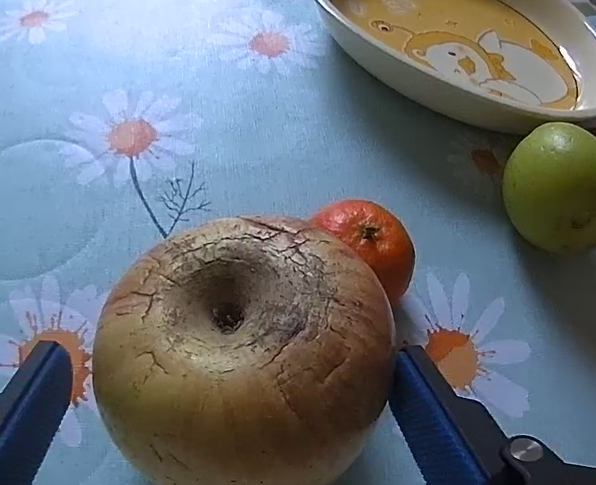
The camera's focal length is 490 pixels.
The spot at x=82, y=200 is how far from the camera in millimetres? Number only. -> 175
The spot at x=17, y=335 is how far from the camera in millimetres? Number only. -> 141
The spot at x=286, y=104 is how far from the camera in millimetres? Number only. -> 220
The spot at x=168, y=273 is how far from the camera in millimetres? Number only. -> 105
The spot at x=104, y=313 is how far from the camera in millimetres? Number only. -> 103
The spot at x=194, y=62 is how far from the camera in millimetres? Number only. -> 230
